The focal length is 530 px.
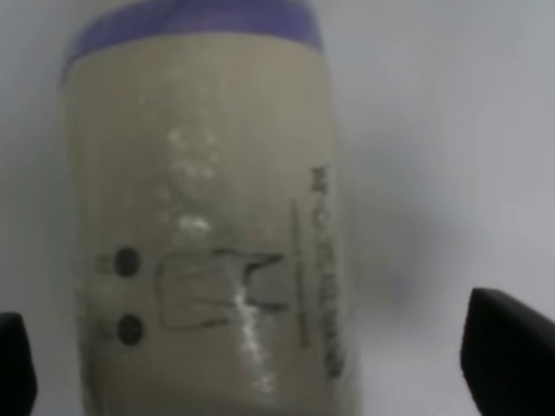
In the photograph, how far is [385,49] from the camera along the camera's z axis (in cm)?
17.7

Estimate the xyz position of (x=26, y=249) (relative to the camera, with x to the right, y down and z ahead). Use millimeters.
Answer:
(-83, 10, 174)

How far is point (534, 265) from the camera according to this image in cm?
17.4

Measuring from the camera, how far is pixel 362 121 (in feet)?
0.578

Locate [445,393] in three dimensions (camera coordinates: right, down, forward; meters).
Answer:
(0.052, 0.056, 0.171)

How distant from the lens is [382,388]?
17.1 cm

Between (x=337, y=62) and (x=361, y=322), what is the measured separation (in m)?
0.086

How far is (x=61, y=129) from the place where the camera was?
17.6 centimetres

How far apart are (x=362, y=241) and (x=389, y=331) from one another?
30 mm

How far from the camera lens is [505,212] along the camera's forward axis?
0.573 ft

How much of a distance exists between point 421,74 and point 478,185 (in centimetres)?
4.1

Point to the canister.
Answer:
(199, 226)

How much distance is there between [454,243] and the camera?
0.174 m

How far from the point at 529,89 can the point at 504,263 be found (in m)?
0.058

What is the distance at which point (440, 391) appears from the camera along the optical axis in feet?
0.562
